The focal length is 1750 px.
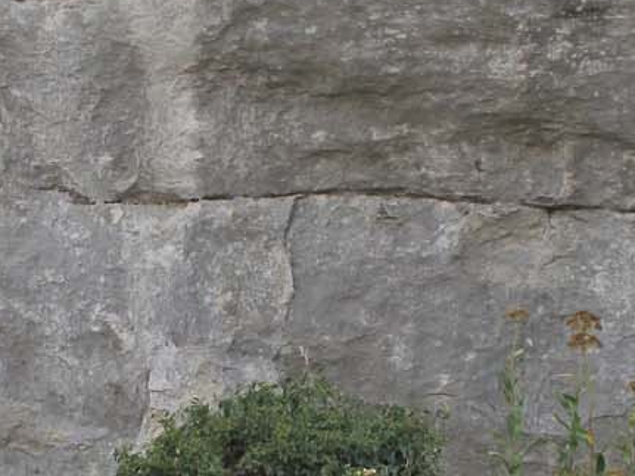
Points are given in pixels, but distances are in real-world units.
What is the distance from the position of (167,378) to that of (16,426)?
0.72 m

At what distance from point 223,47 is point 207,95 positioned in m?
0.22

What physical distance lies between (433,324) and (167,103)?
139 centimetres

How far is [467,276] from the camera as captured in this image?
7.01 meters

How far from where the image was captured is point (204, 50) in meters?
6.90

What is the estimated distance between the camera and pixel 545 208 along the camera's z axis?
701cm

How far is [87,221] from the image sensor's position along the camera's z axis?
719 cm

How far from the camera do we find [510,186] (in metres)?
7.00

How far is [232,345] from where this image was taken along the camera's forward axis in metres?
7.01

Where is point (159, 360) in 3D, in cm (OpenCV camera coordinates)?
(-64, 50, 707)

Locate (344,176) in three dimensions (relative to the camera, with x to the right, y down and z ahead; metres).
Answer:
(0.10, -0.25, 7.06)

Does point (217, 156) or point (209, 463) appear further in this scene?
point (217, 156)

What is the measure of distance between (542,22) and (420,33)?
1.52 feet

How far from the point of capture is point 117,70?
7.04 m

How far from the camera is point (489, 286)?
700 centimetres

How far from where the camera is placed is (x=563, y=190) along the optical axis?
698cm

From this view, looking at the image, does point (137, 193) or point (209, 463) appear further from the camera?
point (137, 193)

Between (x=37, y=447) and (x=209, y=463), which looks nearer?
(x=209, y=463)

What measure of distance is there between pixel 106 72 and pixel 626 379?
239 centimetres

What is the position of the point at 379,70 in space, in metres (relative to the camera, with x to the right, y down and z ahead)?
(0.24, -0.65, 6.84)

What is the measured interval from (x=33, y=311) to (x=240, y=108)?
122 centimetres
